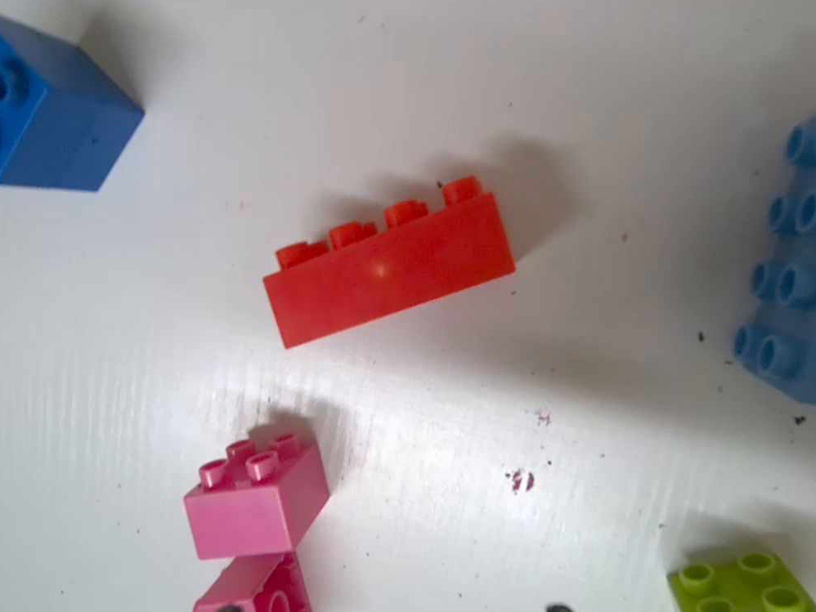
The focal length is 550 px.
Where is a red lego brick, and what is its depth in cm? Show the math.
Location: (434, 255)
Endpoints: (269, 300), (501, 221)
Size in the image = √((501 - 269)² + (300 - 221)²) = 245 px
True size ≈ 6.3 cm
Distance = focal length × true size / size in the image = 550 × 6.3 / 245 = 14.1 cm
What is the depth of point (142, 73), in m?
0.173
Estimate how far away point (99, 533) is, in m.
0.204
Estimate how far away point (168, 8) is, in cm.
16.9
